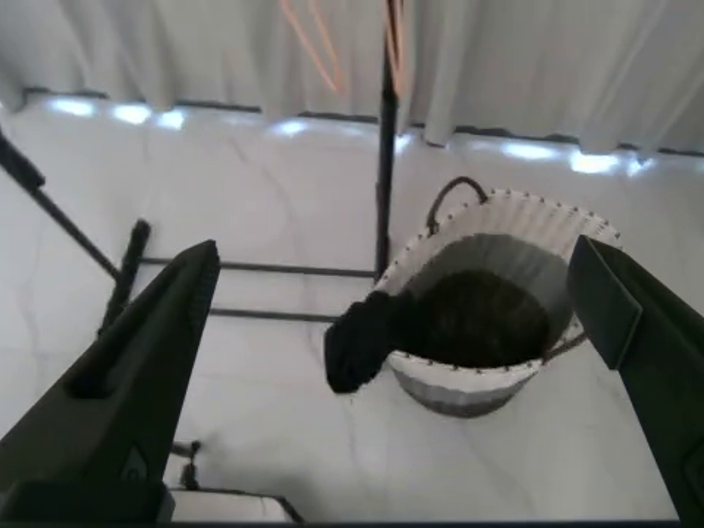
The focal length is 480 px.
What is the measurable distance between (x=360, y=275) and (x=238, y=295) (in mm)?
349

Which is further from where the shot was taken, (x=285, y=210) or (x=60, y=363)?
(x=285, y=210)

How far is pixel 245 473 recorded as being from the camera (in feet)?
3.706

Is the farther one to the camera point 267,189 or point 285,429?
point 267,189

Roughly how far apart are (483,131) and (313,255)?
0.720 m

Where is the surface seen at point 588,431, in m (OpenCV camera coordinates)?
(0.591, 0.419, 1.165)

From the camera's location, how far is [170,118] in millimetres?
1652

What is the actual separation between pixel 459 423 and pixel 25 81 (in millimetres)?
1818

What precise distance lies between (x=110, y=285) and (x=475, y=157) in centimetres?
119.6

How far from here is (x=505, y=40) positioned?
128.7cm

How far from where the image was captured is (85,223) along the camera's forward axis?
4.788 ft

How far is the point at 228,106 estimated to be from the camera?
5.397ft

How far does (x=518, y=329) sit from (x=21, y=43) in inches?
69.63

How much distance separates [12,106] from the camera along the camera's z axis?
5.412ft

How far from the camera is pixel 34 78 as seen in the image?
1652 mm

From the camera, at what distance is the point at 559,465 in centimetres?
112.9

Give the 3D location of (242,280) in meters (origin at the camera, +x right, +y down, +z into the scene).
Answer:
(-0.312, 0.048, 1.364)

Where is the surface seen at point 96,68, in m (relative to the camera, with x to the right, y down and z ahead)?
(-0.843, -0.646, 1.561)

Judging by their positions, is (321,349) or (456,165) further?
(456,165)

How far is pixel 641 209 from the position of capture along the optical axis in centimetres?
147.9

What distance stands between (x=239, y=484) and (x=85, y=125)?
1.309m
